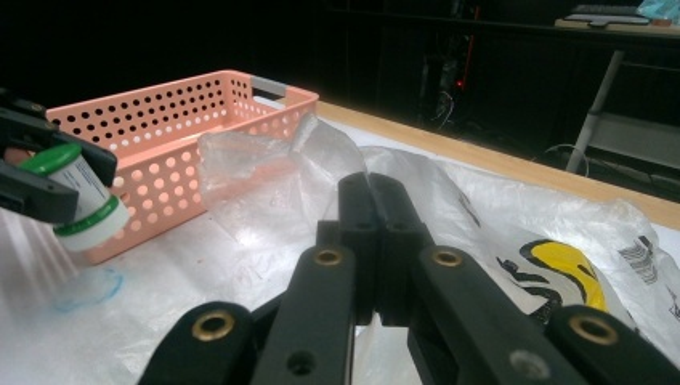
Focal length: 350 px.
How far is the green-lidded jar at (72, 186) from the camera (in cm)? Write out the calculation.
Physical size ≈ 6.1 cm
Edge pixels: (52, 147), (101, 241)
Apparent size = √((101 − 52)² + (241 − 147)²) = 106 px
Depth = focal length × physical size / apparent size = 350 × 6.1 / 106 = 20.1 cm
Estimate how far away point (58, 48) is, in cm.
78.0
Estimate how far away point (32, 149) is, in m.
0.23
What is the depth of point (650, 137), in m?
1.28
